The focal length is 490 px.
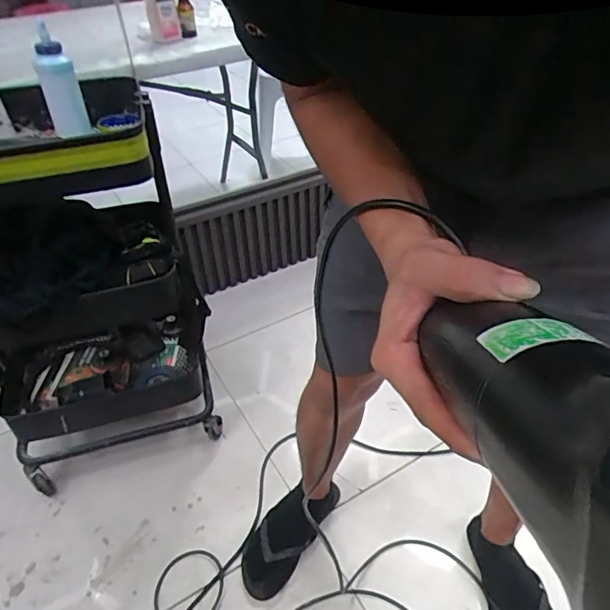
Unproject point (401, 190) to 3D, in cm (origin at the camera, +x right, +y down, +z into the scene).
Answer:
(7.6, -9.0, 38.7)

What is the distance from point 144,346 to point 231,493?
408mm

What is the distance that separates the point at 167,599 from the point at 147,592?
43mm

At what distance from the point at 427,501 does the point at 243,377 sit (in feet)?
1.83

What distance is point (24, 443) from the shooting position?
107.0 cm

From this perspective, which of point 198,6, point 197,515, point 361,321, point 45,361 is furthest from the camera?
point 198,6

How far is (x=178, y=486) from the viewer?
112.6 cm

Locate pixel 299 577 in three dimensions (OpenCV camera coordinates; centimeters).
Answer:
(-1.0, 53.9, 97.4)

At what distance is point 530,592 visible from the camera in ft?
2.97

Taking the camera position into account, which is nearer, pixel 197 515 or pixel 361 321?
pixel 361 321

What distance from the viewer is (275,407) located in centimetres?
128.2

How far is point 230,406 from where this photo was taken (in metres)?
1.26

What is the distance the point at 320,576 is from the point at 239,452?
0.34 metres

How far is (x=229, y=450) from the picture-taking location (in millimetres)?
1186

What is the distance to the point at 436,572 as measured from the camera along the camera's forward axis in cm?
98.0

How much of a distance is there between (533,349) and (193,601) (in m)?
0.99

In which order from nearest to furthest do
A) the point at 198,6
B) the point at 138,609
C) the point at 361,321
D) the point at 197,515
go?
1. the point at 361,321
2. the point at 138,609
3. the point at 197,515
4. the point at 198,6

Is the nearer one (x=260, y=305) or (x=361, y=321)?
(x=361, y=321)

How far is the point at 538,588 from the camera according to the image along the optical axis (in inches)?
35.62

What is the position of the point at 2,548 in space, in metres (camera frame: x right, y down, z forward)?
(-0.635, 0.511, 1.032)

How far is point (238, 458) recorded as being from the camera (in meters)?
1.17

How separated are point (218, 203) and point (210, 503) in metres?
0.82

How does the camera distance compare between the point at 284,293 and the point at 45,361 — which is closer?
the point at 45,361
